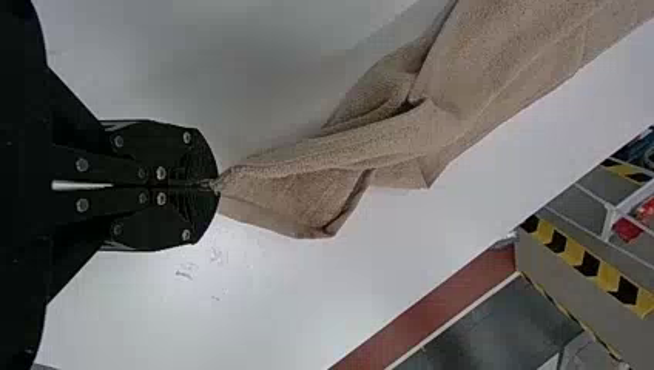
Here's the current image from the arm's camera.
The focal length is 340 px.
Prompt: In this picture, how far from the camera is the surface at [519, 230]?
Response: About 2196 mm.

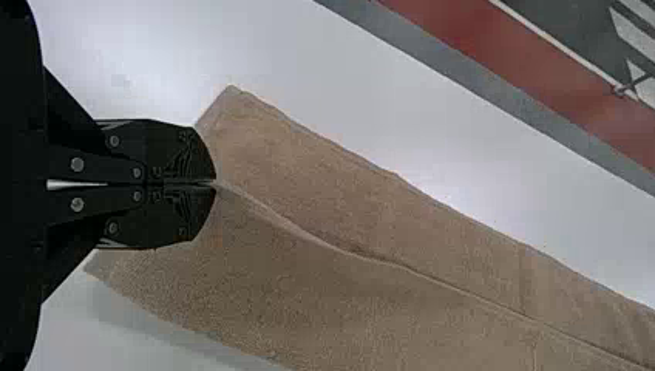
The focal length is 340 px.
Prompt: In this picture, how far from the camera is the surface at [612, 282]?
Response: About 444 mm.

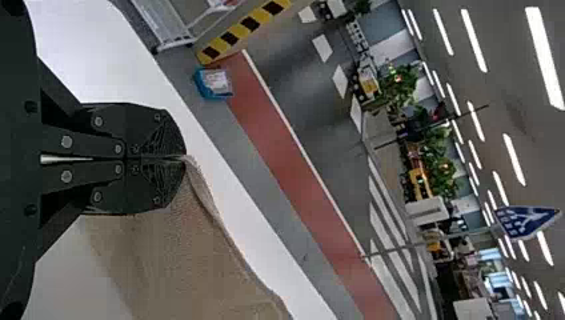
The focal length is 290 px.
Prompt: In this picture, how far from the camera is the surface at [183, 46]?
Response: About 2069 mm.

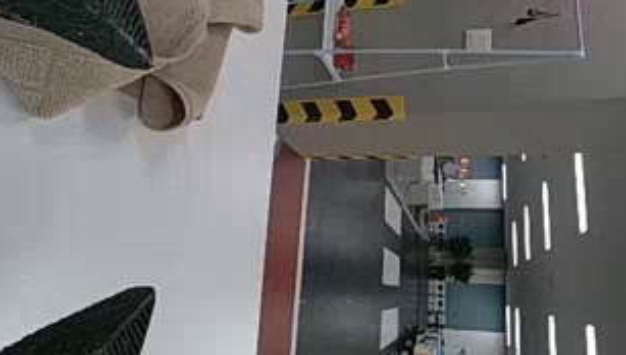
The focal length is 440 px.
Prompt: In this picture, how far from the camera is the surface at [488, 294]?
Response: About 13203 mm.

